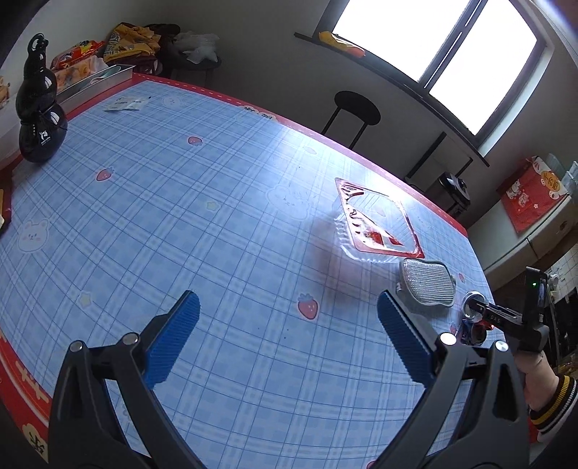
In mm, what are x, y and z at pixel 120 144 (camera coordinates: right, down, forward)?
(-277, -144, 267)

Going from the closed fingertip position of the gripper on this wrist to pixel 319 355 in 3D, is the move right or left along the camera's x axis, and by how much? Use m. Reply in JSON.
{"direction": "right", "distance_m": 0.032}

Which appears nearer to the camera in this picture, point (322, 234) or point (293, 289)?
point (293, 289)

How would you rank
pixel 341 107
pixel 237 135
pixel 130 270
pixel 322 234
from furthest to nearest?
pixel 341 107 → pixel 237 135 → pixel 322 234 → pixel 130 270

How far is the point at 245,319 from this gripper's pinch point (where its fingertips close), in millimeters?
101

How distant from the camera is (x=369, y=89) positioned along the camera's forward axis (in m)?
0.98

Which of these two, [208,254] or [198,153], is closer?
[208,254]

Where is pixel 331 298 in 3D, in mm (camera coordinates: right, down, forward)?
(51, 80, 255)

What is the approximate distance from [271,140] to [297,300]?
30.9 cm

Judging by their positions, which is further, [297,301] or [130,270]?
[297,301]

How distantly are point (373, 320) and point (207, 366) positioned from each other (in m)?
0.20

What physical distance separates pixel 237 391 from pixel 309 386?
7.2 cm

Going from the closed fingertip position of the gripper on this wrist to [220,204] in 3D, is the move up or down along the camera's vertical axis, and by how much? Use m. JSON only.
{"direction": "up", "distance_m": 0.070}

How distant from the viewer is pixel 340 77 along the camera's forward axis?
958 millimetres

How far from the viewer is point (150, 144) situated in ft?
0.95

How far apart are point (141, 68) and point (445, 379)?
3.258 ft

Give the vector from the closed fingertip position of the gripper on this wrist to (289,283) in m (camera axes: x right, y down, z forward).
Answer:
(0.000, 0.024, 0.116)

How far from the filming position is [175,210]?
0.803 ft

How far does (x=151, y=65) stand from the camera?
548 millimetres

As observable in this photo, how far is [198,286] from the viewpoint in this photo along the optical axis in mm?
206

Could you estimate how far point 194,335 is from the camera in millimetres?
177

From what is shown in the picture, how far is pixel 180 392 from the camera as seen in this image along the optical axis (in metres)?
0.14

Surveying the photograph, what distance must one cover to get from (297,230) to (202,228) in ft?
0.41

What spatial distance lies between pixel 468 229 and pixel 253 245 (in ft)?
6.58

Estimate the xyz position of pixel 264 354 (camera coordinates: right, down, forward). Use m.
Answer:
(-0.024, 0.118, 0.190)

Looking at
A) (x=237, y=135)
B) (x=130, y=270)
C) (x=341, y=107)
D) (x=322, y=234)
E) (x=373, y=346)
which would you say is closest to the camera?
(x=130, y=270)

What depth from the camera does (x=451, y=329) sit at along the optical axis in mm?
295
